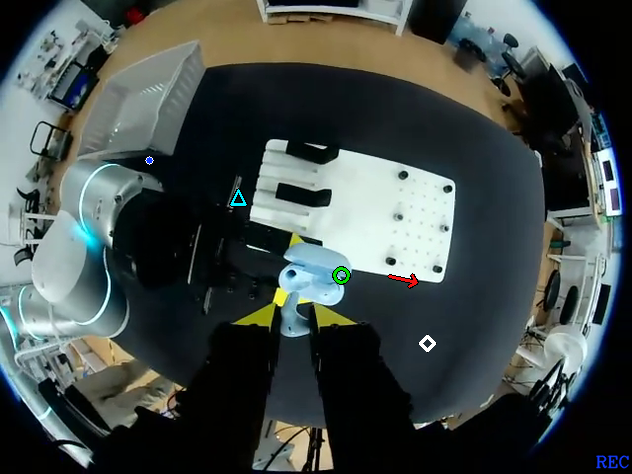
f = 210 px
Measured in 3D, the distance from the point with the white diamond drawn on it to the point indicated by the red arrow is 116 mm.
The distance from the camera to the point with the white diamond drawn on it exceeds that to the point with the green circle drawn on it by 113 mm.
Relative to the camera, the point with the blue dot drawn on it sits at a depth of 306 mm.
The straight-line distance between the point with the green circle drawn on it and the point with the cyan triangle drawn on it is 201 mm.
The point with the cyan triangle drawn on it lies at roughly 289 mm from the camera.
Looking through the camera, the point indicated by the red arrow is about 268 mm away.
